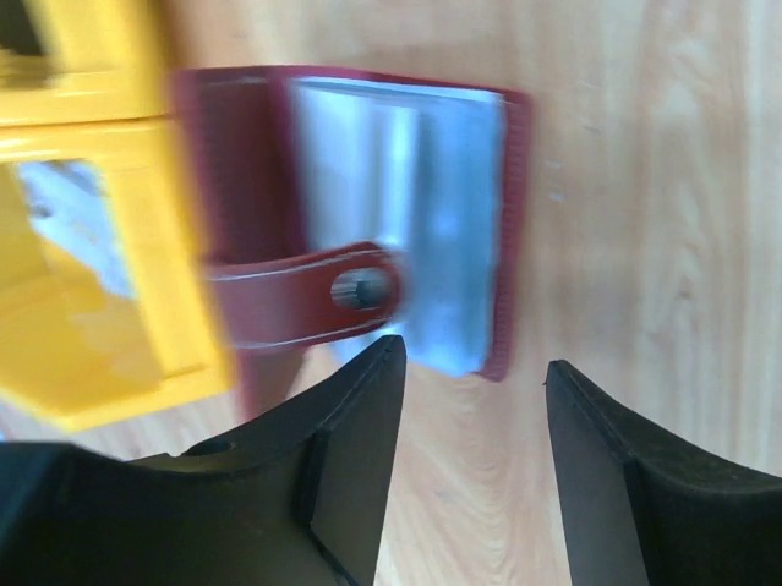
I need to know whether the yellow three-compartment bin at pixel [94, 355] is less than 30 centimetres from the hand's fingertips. Yes.
